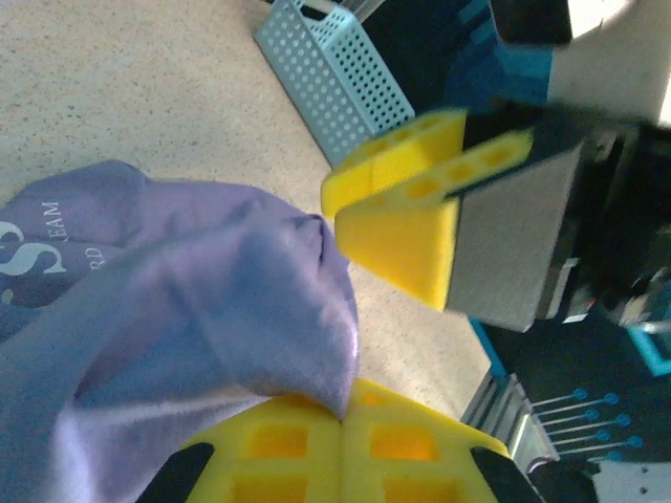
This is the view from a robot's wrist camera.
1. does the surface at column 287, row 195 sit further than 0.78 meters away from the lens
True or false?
false
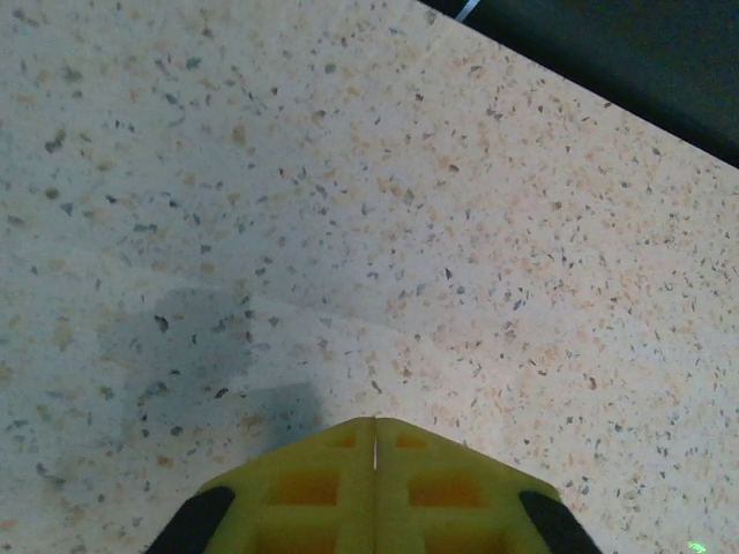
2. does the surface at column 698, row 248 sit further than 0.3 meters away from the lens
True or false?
false
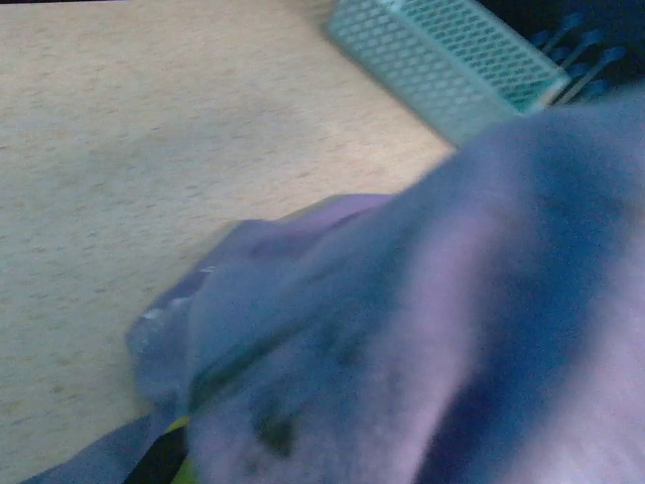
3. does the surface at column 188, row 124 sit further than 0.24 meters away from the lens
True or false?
true
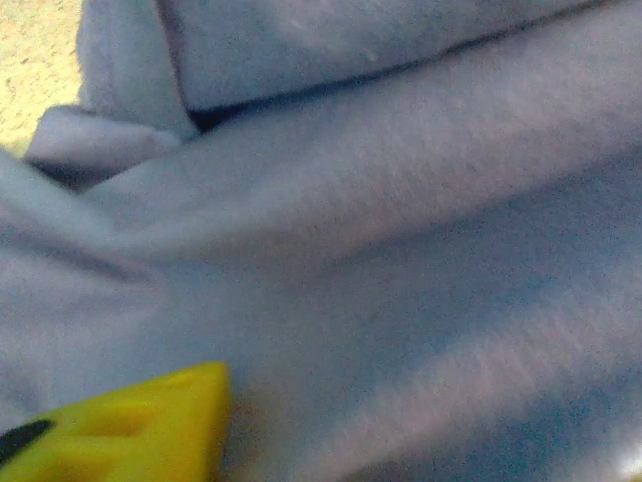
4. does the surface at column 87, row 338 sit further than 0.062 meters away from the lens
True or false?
true
